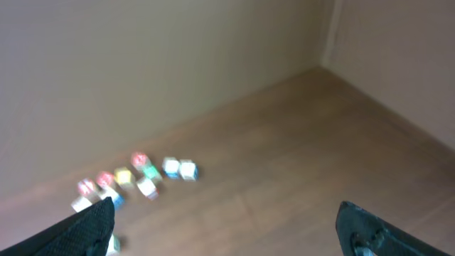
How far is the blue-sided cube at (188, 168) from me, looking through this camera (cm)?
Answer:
55.8 centimeters.
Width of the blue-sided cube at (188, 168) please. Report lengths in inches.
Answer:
1.7 inches.
